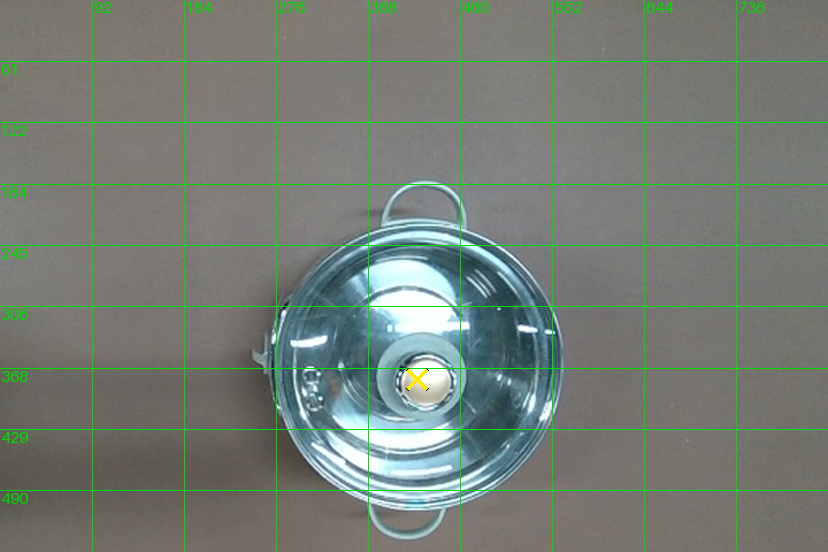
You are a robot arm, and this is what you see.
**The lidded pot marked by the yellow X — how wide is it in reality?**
242 millimetres

